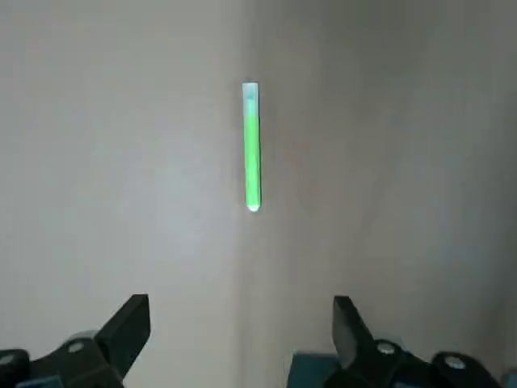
Along the tool's pointing axis, how far past the tip is the green pen near column 250, row 88? A rough figure will do. Don't use digits. one hundred seventy-nine millimetres
